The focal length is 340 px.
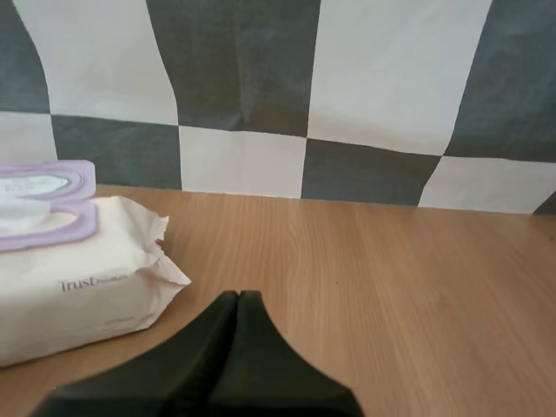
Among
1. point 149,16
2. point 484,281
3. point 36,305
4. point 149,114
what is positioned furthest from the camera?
point 149,114

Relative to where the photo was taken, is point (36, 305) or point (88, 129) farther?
point (88, 129)

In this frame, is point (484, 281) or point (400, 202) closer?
point (484, 281)

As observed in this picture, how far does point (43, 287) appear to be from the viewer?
20.9 cm

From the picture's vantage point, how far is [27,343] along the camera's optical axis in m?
0.213

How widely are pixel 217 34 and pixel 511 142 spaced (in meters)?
0.336

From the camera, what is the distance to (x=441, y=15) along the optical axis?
0.308 metres

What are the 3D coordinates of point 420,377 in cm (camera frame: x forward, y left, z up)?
(24.7, -10.3, -12.2)

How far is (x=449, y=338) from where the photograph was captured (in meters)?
0.278

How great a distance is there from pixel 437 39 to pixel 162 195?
356 millimetres

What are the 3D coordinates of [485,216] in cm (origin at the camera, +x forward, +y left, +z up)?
(44.6, -27.4, -0.6)

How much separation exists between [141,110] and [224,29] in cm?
14.5

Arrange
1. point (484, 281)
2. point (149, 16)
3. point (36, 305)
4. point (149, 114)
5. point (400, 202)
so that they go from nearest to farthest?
point (36, 305)
point (149, 16)
point (484, 281)
point (149, 114)
point (400, 202)

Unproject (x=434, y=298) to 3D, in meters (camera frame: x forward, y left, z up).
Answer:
(0.317, -0.146, -0.082)

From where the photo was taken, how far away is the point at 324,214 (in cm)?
42.6

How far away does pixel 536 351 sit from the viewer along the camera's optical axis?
27.2 centimetres

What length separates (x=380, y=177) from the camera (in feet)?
1.383

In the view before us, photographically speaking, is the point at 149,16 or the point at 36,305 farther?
the point at 149,16

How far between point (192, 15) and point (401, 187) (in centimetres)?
30.5

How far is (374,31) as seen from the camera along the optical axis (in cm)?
31.4

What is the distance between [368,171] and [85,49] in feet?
1.133

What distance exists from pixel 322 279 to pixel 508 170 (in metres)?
0.267

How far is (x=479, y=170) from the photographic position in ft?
1.314
